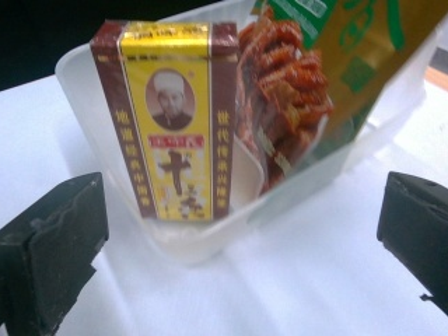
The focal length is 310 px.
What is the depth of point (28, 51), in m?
1.009
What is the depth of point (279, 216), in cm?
21.7
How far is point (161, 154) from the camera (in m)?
0.158
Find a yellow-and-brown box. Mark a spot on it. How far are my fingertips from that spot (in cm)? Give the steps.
Where the fingertips would meet: at (240, 185), depth ~ 11.2 cm
Yellow-and-brown box: at (165, 63), depth ~ 12.4 cm
Ahead = object depth - fingertip depth = 12.4 - 11.2 = 1.2 cm
Right of the fingertips ~ -2.9 cm
Down from the fingertips ~ -4.9 cm
Total distance = sqrt(ahead**2 + right**2 + down**2) = sqrt(1.2**2 + (-2.9)**2 + (-4.9)**2) = 5.8 cm
